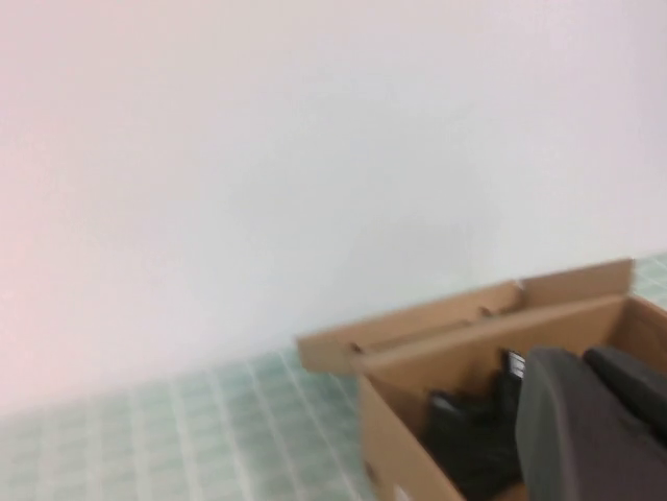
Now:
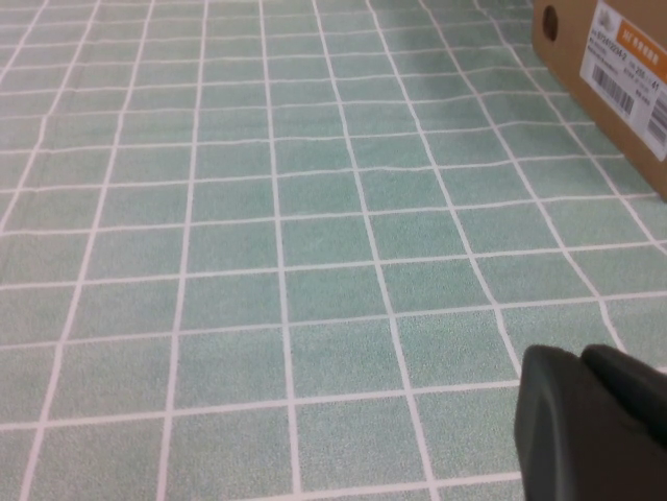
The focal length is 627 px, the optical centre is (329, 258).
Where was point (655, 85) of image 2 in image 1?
out of view
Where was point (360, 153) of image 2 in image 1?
out of view
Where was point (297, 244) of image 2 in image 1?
out of view
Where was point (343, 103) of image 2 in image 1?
out of view
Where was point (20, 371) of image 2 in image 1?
out of view
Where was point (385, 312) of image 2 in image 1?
out of view
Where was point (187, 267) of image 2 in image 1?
out of view
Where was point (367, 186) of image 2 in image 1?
out of view
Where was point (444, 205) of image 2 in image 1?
out of view
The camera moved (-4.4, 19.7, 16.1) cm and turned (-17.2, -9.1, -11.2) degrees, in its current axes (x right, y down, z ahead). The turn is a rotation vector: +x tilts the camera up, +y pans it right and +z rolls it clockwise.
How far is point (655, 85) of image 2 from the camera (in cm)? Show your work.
Same point in image 1: out of view, so can't triangulate
Depth by eye: about 33.8 cm
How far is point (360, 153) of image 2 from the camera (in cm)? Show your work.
Same point in image 1: out of view, so can't triangulate
Depth by eye: about 37.7 cm
